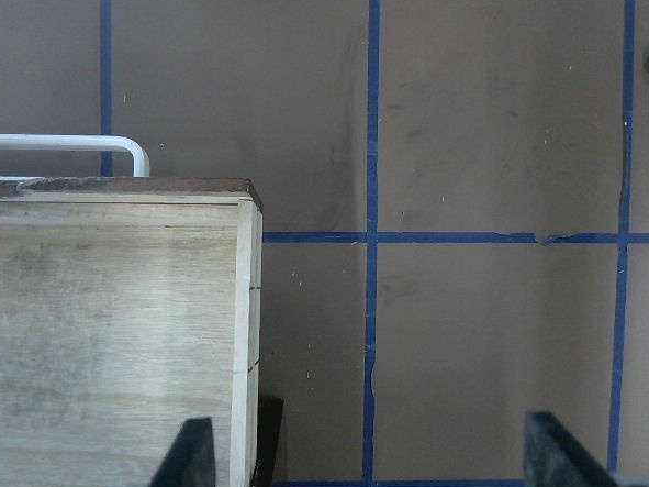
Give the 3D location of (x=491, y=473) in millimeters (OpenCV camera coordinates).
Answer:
(161, 221, 490)

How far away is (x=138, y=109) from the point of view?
46.3 cm

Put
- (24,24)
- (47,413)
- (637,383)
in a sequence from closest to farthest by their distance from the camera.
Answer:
(47,413)
(24,24)
(637,383)

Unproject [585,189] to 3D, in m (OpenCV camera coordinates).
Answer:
(0.244, -0.050, 0.475)

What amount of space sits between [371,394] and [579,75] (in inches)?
13.93

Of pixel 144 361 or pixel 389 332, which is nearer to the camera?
pixel 144 361

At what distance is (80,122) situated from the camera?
0.462m

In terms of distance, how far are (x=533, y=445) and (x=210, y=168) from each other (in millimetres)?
387

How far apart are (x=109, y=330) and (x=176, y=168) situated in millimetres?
168

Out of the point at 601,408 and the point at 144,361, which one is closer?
the point at 144,361

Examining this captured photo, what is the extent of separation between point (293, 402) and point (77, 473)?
19.2 centimetres

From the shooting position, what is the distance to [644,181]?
47.5 cm

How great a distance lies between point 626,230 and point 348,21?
324 mm

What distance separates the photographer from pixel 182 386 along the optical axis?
36.0 centimetres

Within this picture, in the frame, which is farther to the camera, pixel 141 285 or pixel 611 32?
pixel 611 32

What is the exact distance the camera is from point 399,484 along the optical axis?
49.0 centimetres

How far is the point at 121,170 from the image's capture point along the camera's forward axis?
0.467m

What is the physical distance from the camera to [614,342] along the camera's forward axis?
48.5cm

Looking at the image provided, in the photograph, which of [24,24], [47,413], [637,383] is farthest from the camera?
[637,383]

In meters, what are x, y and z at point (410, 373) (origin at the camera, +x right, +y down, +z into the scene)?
(0.081, 0.123, 0.483)

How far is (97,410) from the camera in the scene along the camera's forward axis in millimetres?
357

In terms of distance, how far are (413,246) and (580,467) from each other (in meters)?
0.365

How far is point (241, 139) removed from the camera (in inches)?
18.35
